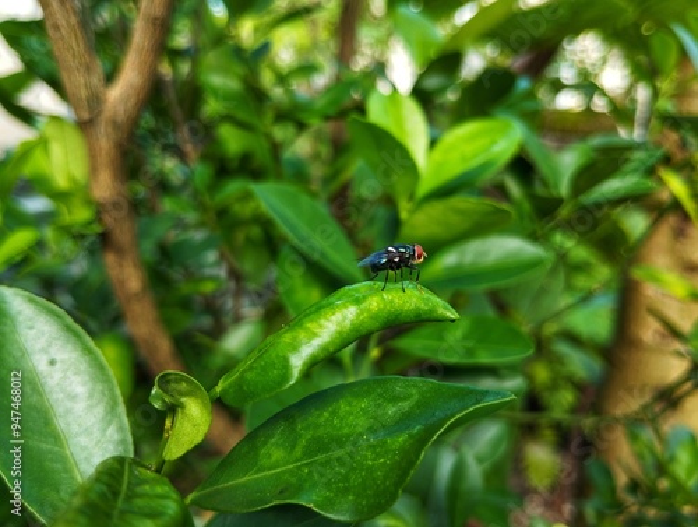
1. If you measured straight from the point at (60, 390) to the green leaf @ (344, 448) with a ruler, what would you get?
approximately 42 millimeters
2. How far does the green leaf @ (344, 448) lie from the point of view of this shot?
approximately 127 millimeters
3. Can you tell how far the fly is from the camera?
approximately 145 millimeters
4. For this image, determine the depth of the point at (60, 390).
approximately 138 millimeters
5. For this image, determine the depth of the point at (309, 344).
approximately 123 millimeters
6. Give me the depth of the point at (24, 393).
approximately 136 millimeters
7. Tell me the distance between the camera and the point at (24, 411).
approximately 136 millimeters
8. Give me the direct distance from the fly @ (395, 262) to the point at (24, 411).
approximately 56 millimeters
